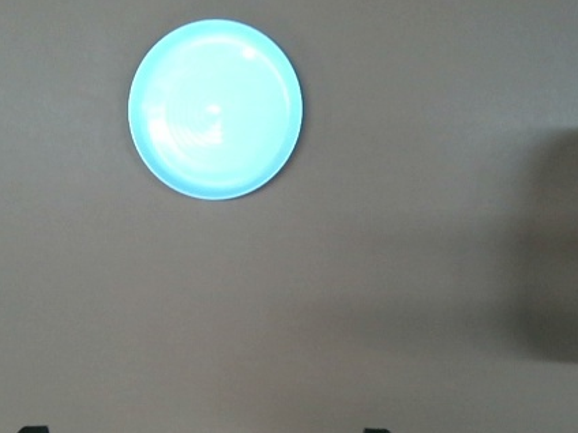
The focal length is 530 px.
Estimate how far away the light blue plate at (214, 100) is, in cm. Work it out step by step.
Actual size ≈ 18.5 cm
Opposite edges: (153, 171), (277, 47)
Size in pixels = √((277 - 153)² + (171 - 47)²) = 175 px
Depth = focal length · actual size / size in pixels = 530 · 18.5 / 175 = 56.0 cm
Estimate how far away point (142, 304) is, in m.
0.616
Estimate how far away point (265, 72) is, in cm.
55.6
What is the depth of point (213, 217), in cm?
59.4
